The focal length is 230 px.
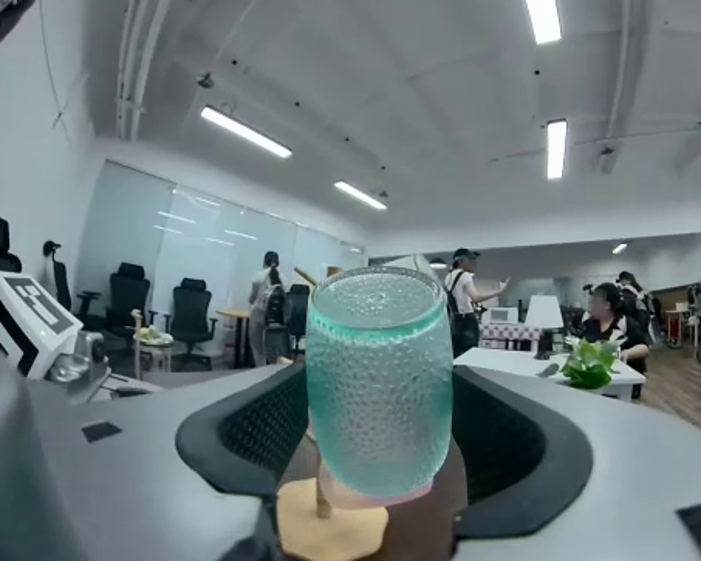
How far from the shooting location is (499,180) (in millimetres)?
3702

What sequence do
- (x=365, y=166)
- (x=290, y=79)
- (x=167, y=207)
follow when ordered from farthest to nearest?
(x=365, y=166), (x=167, y=207), (x=290, y=79)

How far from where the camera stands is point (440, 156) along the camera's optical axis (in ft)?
11.632

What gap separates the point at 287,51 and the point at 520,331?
4.538 meters

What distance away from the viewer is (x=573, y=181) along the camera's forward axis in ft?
9.225

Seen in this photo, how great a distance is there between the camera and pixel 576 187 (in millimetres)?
2795

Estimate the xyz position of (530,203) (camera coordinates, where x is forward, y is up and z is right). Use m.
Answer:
(3.394, 1.371, 3.300)

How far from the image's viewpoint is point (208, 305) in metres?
2.986

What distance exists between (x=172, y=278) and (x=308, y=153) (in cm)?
294.6

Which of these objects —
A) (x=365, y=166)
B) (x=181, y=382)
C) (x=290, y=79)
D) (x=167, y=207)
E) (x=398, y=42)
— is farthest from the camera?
(x=365, y=166)

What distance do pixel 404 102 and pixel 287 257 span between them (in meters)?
3.138

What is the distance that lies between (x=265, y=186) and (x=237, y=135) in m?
0.972

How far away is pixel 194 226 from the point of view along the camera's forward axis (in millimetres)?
3040

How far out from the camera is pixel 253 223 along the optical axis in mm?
3691

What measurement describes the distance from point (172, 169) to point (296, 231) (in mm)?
2267

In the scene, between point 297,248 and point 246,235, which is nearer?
point 246,235

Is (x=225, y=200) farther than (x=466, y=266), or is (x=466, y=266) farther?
(x=225, y=200)

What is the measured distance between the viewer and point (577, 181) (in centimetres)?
275.6

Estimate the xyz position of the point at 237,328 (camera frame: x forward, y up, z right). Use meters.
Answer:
(3.009, -0.647, -1.489)

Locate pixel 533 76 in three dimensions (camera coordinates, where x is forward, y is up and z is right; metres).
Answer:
(1.553, 2.299, 2.028)

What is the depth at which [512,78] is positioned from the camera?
1.689 meters

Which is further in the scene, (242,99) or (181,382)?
(242,99)

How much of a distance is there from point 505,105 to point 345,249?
402.8cm
